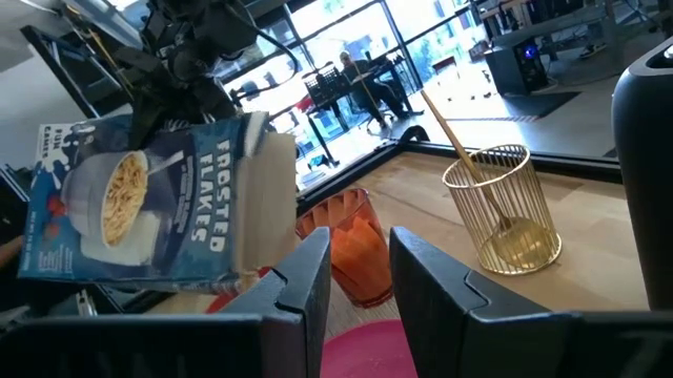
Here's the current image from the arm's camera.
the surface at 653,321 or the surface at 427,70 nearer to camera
That's the surface at 653,321.
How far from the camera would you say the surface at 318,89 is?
I'd estimate 3.5 metres.
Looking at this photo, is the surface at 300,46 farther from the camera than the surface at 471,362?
Yes.
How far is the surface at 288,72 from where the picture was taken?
3.5 metres, roughly.
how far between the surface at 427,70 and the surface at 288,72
They're about 1.5 metres apart.
